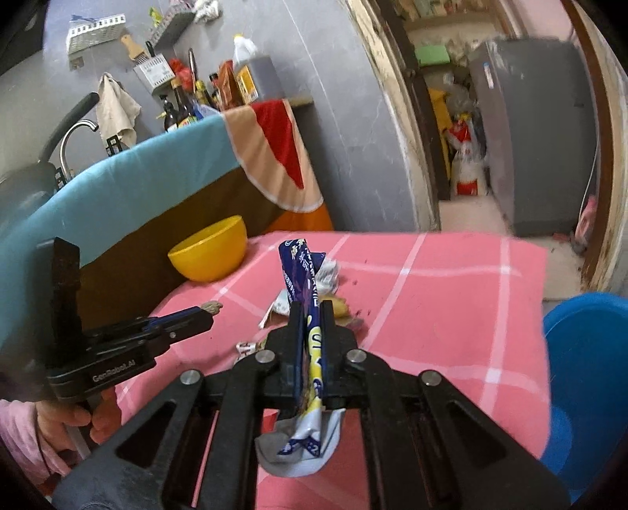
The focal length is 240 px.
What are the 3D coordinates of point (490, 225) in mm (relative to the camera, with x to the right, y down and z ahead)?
(887, -115, 934)

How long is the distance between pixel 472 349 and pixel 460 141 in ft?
4.676

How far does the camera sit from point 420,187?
0.600 m

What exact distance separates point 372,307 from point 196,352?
0.192 m

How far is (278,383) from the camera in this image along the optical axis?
7.1 centimetres

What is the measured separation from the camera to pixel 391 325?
0.184 metres

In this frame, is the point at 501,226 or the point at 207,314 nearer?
the point at 207,314

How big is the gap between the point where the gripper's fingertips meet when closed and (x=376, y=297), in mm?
111

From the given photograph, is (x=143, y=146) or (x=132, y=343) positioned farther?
(x=143, y=146)

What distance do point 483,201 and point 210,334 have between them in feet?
4.863

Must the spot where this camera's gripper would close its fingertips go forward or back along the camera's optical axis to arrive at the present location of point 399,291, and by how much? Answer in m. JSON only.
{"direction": "forward", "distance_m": 0.085}

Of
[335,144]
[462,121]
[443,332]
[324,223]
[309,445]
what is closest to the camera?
[309,445]

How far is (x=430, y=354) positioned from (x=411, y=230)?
0.594 metres

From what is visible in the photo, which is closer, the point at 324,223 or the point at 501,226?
the point at 324,223

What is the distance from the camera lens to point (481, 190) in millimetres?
1170

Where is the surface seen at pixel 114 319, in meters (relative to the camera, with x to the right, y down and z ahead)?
(-0.303, 0.110, 0.268)

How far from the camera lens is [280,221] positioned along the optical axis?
53.5cm

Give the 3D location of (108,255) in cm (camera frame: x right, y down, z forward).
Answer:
(-29.1, 1.0, 25.8)

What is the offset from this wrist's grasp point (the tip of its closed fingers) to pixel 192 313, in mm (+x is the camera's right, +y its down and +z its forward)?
(-94, 14, 41)

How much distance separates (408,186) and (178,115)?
0.733m

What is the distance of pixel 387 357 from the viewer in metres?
0.158

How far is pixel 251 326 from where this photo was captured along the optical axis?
0.243 metres

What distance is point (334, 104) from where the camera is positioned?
563mm

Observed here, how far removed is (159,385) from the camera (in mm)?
189

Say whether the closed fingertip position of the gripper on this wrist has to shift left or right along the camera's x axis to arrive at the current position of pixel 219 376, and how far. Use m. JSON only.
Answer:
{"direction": "left", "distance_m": 0.034}

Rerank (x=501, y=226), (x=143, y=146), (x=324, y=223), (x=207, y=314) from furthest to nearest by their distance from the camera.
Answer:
(x=501, y=226)
(x=324, y=223)
(x=143, y=146)
(x=207, y=314)

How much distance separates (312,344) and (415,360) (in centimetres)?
9.7
